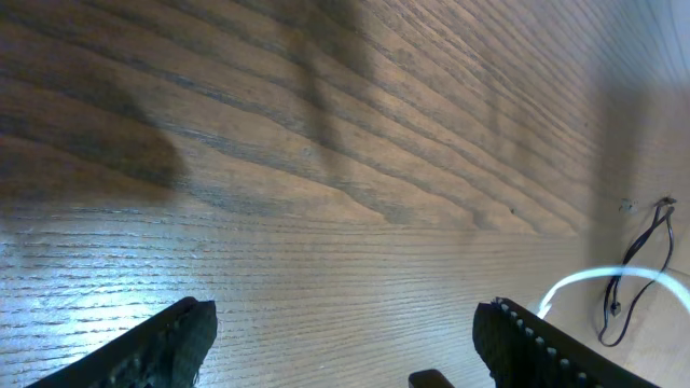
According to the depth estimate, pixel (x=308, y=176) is 0.15 metres from the camera.
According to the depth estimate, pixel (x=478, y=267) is 0.26 metres from the camera.
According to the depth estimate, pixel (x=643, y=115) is 0.38 metres from the camera.
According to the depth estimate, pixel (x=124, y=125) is 0.10 metres from the camera.
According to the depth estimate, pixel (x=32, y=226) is 0.10 metres from the camera.
